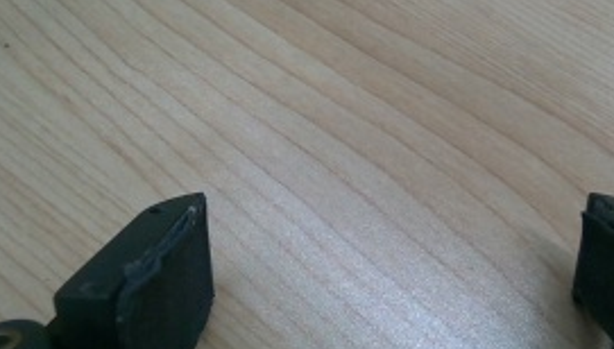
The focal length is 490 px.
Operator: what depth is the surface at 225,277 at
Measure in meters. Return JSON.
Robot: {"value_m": 0.11}
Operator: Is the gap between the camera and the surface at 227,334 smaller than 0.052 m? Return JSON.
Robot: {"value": false}
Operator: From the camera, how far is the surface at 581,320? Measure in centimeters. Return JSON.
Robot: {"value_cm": 9}
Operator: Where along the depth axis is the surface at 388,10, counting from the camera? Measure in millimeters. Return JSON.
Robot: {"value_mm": 145}
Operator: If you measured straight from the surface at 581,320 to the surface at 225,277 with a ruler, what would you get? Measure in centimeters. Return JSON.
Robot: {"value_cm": 7}
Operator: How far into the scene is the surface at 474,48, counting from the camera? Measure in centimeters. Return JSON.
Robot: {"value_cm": 13}
